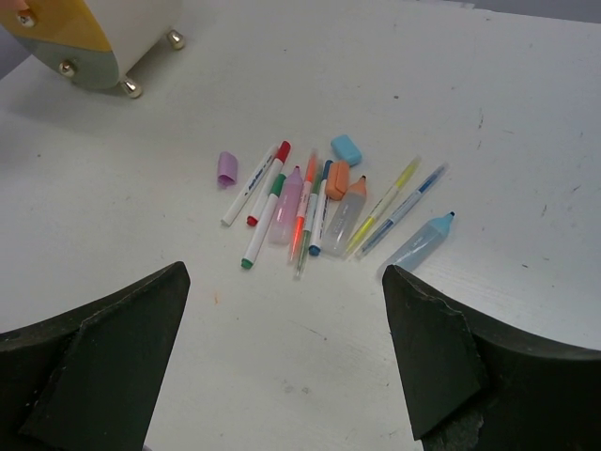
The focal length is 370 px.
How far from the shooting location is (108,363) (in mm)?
89

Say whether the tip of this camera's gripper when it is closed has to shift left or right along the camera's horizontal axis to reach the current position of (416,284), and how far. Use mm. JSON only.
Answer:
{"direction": "right", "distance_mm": 44}

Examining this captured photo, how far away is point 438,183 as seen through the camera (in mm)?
407

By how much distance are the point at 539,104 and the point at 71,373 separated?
52.7 centimetres

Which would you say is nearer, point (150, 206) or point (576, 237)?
point (576, 237)

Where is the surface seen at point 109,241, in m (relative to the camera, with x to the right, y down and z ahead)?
(-0.233, 0.013, 0.445)

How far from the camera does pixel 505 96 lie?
0.454m

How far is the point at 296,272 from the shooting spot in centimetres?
38.3

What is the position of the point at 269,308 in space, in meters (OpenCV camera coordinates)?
(-0.032, 0.077, 0.368)

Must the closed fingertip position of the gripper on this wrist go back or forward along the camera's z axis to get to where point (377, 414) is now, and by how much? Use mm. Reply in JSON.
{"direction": "forward", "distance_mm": 156}

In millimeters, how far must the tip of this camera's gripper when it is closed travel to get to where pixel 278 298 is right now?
229

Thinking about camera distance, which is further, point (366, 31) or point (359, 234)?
point (366, 31)

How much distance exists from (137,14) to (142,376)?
1.835 feet

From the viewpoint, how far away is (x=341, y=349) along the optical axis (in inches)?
13.26

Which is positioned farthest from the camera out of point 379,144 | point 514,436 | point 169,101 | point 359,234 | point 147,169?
point 169,101

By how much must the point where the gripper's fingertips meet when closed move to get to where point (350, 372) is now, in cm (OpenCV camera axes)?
(5.1, 10.9, 17.6)

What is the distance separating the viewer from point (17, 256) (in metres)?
0.458

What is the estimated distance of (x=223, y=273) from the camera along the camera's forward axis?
0.397 meters

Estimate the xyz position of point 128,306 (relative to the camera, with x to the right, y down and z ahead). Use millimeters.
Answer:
(-47, 20, 99)

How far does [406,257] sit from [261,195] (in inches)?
7.02

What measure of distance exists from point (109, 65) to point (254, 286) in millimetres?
392

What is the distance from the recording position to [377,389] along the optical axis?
315 millimetres

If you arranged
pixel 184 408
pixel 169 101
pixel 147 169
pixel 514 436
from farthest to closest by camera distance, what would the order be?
pixel 169 101
pixel 147 169
pixel 184 408
pixel 514 436

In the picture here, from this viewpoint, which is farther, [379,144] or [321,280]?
[379,144]

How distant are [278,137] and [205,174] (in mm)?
107

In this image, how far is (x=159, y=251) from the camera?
1.398 feet

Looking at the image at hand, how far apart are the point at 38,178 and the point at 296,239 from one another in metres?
0.405
